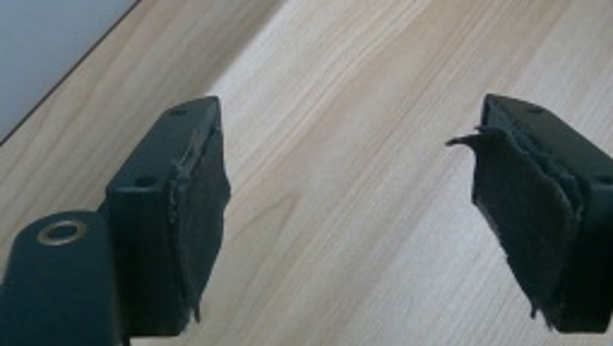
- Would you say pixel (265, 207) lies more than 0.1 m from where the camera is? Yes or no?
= Yes.
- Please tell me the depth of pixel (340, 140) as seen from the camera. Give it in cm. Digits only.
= 19.7
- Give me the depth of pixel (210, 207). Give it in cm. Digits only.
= 9.3
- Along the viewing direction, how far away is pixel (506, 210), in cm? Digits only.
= 9.8
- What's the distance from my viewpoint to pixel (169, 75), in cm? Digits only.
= 19.6
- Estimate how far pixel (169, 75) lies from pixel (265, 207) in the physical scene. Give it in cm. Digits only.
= 6.2
